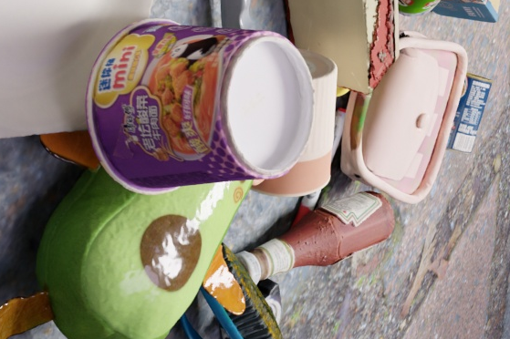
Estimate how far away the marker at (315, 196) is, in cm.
89.3
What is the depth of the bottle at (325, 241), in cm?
84.7
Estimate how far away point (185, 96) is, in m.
0.448
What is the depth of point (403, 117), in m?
0.861
